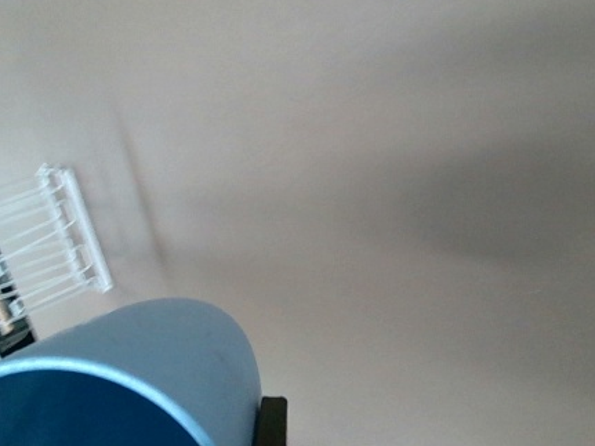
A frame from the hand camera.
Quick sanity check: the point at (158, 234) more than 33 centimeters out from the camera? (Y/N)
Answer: Y
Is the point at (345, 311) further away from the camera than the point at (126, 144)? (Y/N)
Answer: N
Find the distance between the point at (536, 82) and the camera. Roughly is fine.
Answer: 33 centimeters
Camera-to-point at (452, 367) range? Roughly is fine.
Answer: 47 centimeters
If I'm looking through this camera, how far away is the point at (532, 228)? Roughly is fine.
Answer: 37 centimeters
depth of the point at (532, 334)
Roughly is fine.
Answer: 40 centimeters
